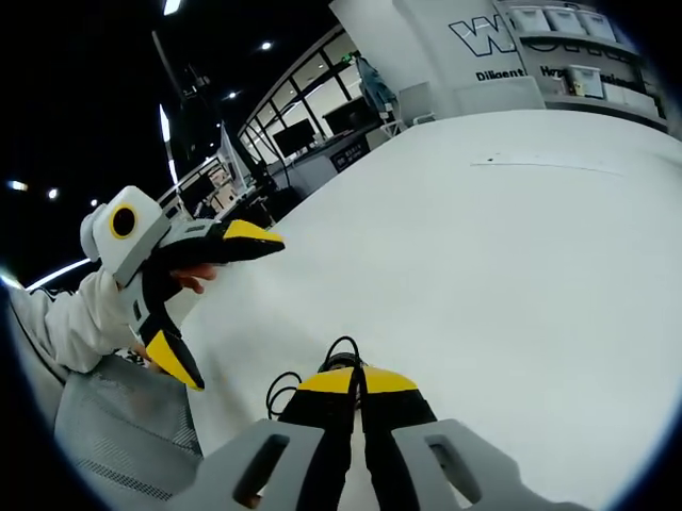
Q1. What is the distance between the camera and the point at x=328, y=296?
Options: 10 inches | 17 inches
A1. 10 inches

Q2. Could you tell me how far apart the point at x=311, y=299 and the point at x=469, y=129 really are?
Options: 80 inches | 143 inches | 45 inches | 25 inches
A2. 25 inches

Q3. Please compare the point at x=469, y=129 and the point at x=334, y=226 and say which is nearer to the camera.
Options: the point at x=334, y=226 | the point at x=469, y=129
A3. the point at x=334, y=226

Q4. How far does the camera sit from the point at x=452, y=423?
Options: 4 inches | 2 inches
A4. 2 inches

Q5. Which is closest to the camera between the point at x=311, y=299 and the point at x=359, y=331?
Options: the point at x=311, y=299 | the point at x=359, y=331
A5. the point at x=359, y=331

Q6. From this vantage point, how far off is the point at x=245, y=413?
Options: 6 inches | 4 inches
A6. 6 inches

